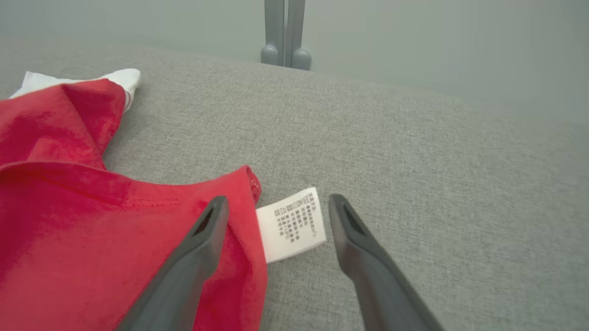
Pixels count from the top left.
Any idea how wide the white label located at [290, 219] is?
2.9 centimeters
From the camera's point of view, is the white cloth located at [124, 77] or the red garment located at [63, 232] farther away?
The white cloth
